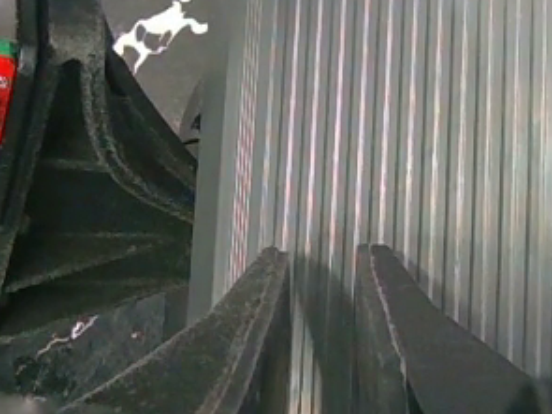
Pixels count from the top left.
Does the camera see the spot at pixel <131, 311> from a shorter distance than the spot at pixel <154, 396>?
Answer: no
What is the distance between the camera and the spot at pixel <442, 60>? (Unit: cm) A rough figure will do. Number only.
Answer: 15
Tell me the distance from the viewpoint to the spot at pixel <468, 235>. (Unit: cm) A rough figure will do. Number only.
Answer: 15
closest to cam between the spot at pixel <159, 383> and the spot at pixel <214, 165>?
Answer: spot at pixel <159, 383>
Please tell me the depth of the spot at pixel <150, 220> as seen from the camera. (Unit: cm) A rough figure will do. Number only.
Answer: 20
